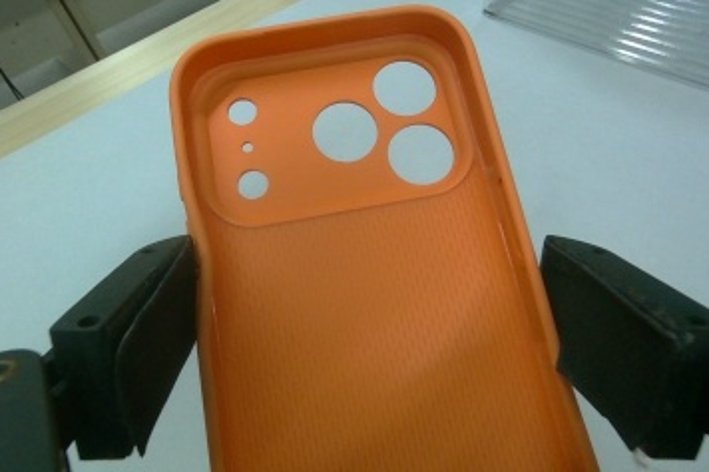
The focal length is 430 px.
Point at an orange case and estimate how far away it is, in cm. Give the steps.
Pixel: (379, 347)
Edges: (201, 271), (526, 235)
Apparent size = √((526 − 201)² + (271 − 235)²) = 327 px
True size ≈ 6.7 cm
Depth = focal length × true size ÷ apparent size = 430 × 6.7 ÷ 327 = 8.8 cm
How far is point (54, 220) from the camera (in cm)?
23.6
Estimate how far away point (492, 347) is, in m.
0.09
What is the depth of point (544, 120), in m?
0.23
